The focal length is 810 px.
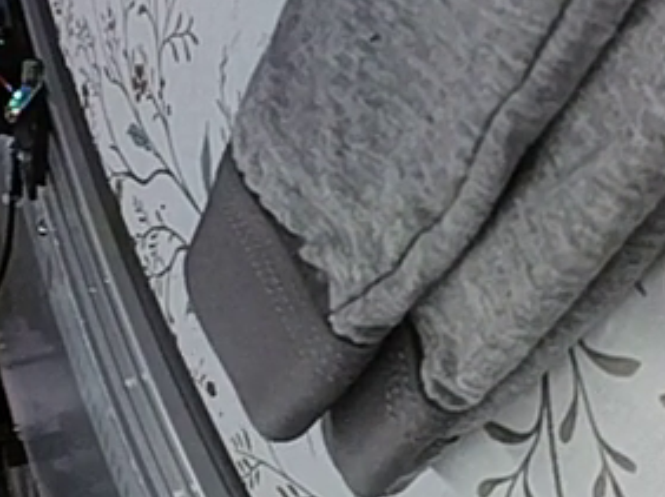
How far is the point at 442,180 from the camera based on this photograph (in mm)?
113

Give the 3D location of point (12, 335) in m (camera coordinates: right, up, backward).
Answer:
(-0.319, -0.090, -0.761)

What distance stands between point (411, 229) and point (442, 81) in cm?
2.3

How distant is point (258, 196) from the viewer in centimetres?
15.1

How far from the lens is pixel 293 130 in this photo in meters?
0.144

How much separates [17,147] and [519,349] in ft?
1.585

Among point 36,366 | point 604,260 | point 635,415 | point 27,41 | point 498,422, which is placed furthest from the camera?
point 36,366

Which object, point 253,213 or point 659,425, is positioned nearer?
point 659,425

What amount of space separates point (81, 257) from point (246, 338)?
0.308 m

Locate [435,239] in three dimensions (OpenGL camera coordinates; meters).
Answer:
(0.015, 0.001, -0.116)

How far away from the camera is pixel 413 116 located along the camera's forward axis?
0.118 metres

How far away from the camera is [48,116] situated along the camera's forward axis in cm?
47.0

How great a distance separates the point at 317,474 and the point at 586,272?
0.141m

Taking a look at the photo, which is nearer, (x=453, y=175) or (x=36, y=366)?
(x=453, y=175)

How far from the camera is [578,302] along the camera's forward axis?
11.1cm

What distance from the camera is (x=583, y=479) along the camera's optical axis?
0.132 meters

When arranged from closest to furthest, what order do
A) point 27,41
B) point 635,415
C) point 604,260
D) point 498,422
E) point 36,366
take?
point 604,260, point 635,415, point 498,422, point 27,41, point 36,366

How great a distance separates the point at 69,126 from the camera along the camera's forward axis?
1.467 ft

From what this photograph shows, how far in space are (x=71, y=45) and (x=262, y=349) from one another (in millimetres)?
314

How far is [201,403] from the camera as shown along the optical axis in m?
0.336

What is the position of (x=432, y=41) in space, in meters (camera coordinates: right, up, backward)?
(0.014, 0.030, -0.112)

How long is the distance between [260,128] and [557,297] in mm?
72
